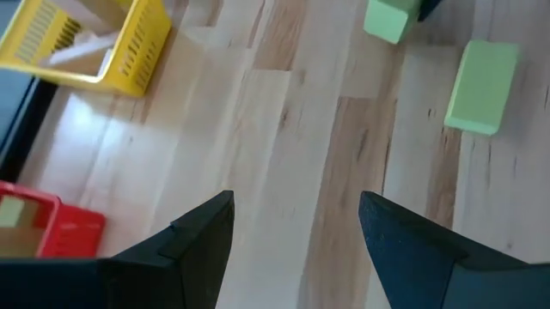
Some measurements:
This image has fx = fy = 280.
- the green block at (490, 58) up/down offset (gripper frame): 54 mm up.
- sideways offset of the yellow bin at (40, 31) from fingertips: 264 mm left.
- the red bin at (73, 226) forward offset from the fingertips along the tool axis: 88 mm.
- lateral correction for the green block at (490, 58): Right.
- sideways and up-down fingertip shift to the red bin at (73, 226): 171 mm left and 70 mm down.
- forward gap from the fingertips along the tool axis to the green block at (490, 58): 100 mm.
- EE-frame vertical error the yellow bin at (40, 31): 81 mm up.
